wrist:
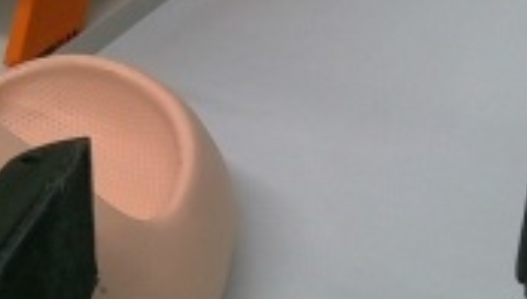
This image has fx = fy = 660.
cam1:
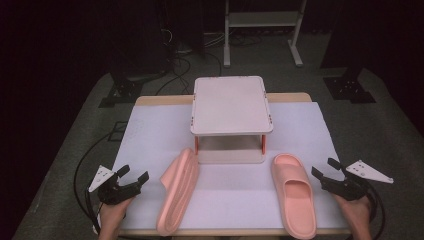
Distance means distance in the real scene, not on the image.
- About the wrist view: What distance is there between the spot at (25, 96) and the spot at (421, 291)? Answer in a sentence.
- distance from the spot at (25, 96) to the spot at (421, 291) is roughly 5.0 inches
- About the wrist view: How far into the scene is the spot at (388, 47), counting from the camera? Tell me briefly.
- The depth of the spot at (388, 47) is 10.8 inches.
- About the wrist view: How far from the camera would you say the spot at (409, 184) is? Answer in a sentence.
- Measured from the camera, the spot at (409, 184) is 8.3 inches away.
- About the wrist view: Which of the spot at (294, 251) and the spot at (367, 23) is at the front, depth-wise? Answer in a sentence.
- Between the spot at (294, 251) and the spot at (367, 23), the one that comes first in depth is the spot at (294, 251).
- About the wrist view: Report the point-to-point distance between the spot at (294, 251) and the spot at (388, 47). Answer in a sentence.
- The actual distance between the spot at (294, 251) and the spot at (388, 47) is close to 4.7 inches.
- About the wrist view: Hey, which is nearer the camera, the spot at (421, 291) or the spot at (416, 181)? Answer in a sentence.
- Between the spot at (421, 291) and the spot at (416, 181), the one closer to the camera is the spot at (421, 291).
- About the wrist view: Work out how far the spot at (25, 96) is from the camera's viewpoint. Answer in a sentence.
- The camera is separated from the spot at (25, 96) by 7.8 inches.
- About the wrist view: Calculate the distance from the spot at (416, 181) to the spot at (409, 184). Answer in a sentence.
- Going straight from the spot at (416, 181) to the spot at (409, 184) covers 0.1 inches.
